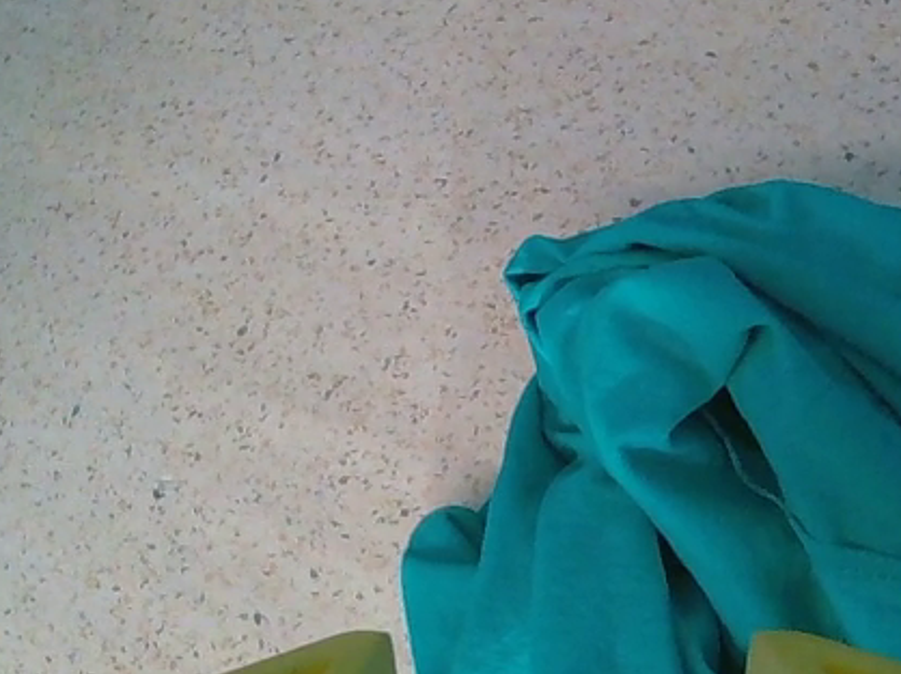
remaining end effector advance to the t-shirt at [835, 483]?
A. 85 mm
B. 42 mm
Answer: A. 85 mm
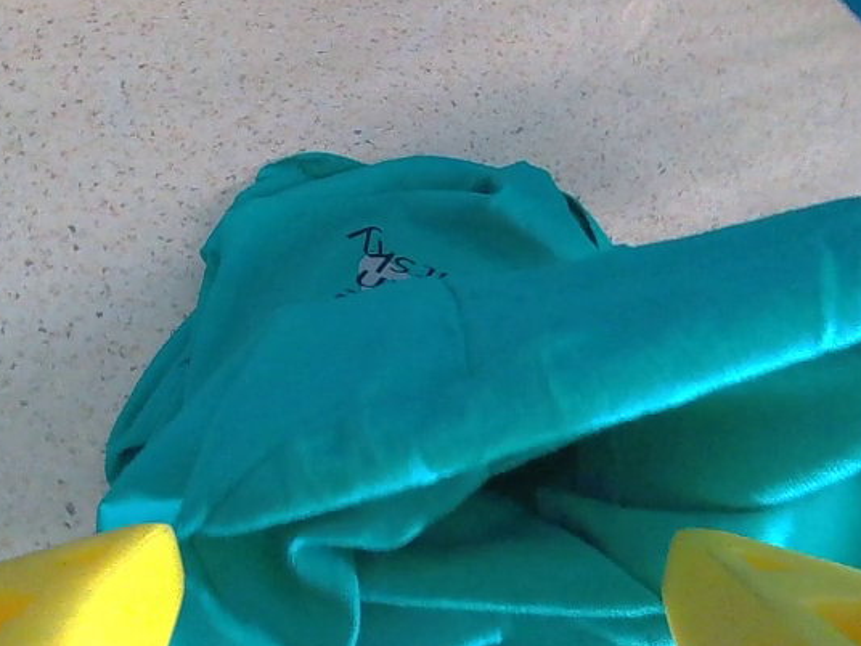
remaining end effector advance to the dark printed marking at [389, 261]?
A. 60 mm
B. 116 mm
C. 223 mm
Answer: C. 223 mm
